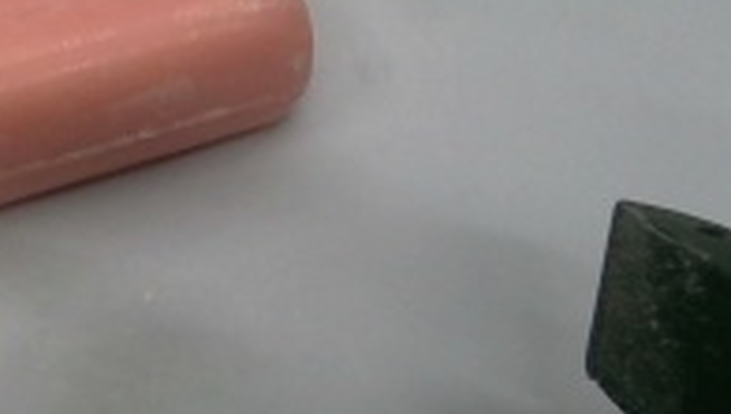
In this image, the depth of the soap @ (46, 16) is roughly 11.4 centimetres.
Out of the spot at (516, 113) and the spot at (1, 266), the one further from the camera is the spot at (516, 113).
The spot at (27, 352) sits 11.7 centimetres from the camera.
